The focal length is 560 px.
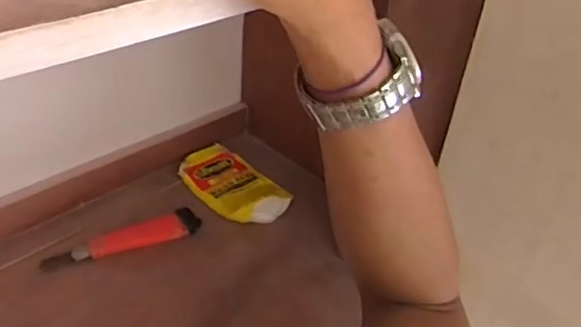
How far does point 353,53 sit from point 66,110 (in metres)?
0.57

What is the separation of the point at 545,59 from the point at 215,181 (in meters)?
0.50

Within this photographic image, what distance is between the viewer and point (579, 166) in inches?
16.34

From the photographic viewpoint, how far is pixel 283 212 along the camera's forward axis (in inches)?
28.78

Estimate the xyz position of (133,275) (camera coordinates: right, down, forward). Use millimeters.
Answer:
(-176, 124, 628)

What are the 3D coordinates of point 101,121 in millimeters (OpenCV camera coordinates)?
(-251, -56, 747)

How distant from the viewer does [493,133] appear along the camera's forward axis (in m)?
0.45

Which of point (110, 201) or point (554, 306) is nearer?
point (554, 306)

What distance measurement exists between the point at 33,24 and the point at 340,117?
14.4cm

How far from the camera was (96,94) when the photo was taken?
0.73 m

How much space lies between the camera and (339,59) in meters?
0.25

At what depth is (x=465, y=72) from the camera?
1.448 feet

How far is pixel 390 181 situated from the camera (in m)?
0.31

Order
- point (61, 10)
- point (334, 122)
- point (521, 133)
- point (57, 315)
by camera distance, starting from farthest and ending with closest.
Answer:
point (57, 315)
point (521, 133)
point (334, 122)
point (61, 10)

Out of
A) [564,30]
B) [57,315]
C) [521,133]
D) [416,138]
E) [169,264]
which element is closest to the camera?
[416,138]

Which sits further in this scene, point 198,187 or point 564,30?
point 198,187

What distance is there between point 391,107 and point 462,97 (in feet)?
0.66

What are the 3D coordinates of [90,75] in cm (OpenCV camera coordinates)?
(-25.8, -11.3, 72.4)

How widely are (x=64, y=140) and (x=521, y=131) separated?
0.56 m

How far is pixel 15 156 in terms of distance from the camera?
0.70 m

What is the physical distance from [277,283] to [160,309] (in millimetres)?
131

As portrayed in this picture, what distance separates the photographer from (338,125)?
0.933 feet

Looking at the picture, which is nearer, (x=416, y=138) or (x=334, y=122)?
(x=334, y=122)
